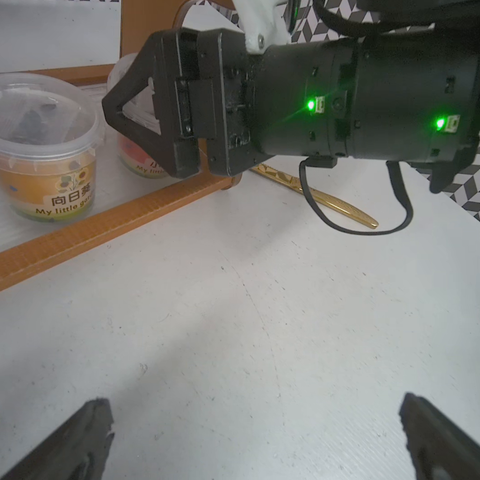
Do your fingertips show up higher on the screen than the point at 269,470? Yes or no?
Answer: Yes
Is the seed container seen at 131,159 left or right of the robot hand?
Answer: Left
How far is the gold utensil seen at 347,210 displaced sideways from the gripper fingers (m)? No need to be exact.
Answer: 0.13 m right
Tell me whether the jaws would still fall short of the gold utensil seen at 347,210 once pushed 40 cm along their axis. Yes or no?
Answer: No
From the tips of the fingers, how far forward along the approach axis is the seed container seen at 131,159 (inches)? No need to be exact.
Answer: 8 in
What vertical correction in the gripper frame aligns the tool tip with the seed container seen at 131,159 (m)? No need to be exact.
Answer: 0.02 m up
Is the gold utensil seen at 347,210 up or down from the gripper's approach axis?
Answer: Down
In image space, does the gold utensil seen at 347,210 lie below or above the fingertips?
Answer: Above
